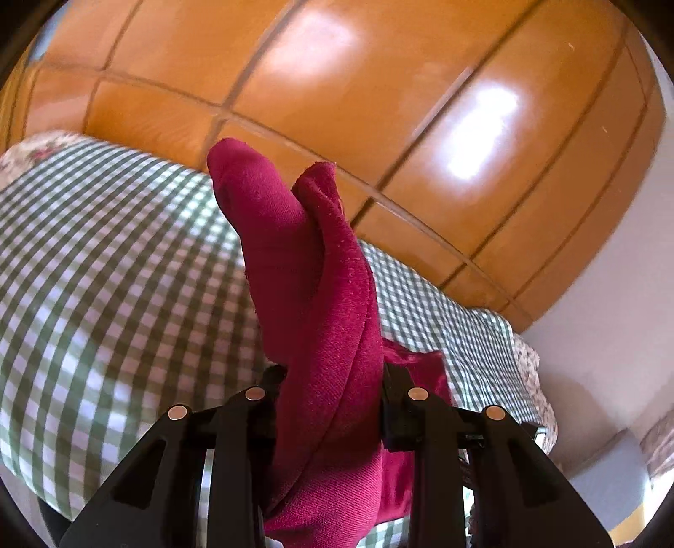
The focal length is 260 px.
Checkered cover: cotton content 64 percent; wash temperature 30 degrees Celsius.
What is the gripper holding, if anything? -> A dark red piece of cloth
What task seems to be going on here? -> Picking up or folding cloth
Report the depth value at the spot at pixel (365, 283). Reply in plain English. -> From the viewpoint of this photo, the spot at pixel (365, 283) is 10.5 centimetres away.
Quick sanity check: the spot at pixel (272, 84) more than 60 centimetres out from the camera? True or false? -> False
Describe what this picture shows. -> A black gripper holds up a bunched dark red cloth over a green and white checkered cover, with a shiny orange-brown panelled surface behind it.
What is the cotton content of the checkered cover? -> 64 percent
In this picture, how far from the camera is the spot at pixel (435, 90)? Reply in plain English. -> The spot at pixel (435, 90) sits 42.3 centimetres from the camera.
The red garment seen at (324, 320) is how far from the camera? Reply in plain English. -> The red garment seen at (324, 320) has a depth from the camera of 9.1 centimetres.
